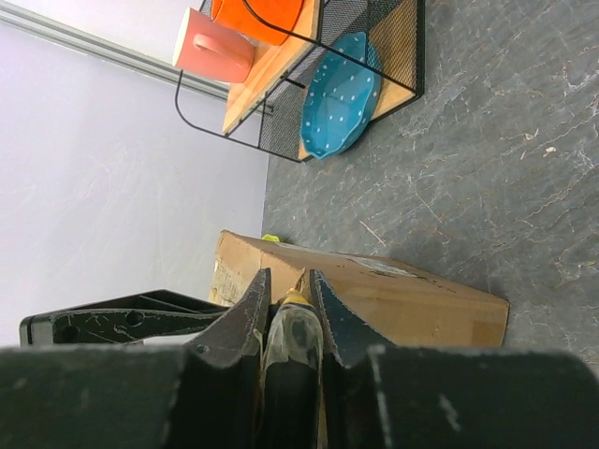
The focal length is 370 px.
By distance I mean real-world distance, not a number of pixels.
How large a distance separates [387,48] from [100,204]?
61.1 centimetres

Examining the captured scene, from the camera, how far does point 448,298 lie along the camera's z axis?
280mm

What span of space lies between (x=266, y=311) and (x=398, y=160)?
41.8 cm

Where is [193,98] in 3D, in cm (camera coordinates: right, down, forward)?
(-25.2, -30.5, 87.8)

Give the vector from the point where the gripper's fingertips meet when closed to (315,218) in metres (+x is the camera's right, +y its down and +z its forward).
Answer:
(0.033, -0.033, 0.484)

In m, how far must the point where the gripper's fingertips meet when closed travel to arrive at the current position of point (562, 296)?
0.253

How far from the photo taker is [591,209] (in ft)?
0.914

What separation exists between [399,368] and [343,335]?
49 millimetres

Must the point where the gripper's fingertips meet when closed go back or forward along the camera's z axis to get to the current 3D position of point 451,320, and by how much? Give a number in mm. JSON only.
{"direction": "forward", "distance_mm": 134}

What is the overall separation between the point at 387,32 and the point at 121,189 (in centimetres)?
59.0

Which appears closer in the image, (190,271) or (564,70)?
(564,70)

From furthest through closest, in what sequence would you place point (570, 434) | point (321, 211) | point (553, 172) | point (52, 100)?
point (52, 100) → point (321, 211) → point (553, 172) → point (570, 434)

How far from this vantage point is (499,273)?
1.093ft

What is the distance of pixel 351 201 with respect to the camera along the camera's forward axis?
0.551m

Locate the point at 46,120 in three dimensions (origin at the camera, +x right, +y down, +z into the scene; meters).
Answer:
(-0.497, -0.208, 0.715)

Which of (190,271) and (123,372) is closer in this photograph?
(123,372)

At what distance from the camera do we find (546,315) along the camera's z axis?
29.3cm

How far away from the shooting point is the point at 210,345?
0.246ft

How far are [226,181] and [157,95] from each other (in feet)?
0.819

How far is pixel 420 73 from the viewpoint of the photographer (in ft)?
1.512

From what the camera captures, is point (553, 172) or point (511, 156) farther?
point (511, 156)

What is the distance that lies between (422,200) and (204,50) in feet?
1.154

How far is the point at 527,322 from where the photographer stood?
30.4 centimetres

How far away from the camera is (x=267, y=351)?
0.081 metres

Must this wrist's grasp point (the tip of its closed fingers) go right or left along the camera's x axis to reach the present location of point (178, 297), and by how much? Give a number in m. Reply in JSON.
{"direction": "left", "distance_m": 0.082}

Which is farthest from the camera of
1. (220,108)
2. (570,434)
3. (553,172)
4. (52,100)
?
(220,108)

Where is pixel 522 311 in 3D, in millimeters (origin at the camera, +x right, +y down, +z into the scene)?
(192, 73, 309)
